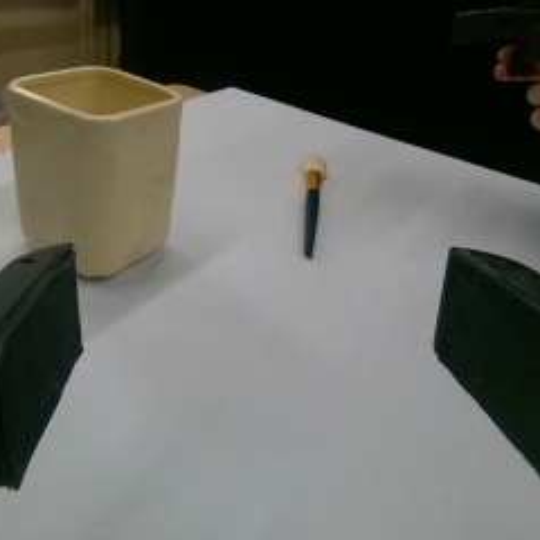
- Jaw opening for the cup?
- Maybe 0.098 metres.
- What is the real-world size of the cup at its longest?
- It's about 0.142 metres long.
